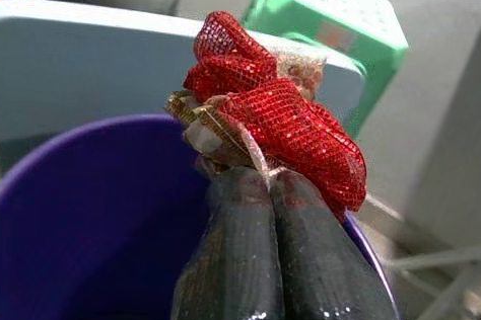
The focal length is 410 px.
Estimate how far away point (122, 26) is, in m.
0.31
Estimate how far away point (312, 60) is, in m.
0.14
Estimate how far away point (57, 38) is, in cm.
29.7
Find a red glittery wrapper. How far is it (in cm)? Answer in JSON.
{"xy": [295, 133], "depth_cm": 10.5}
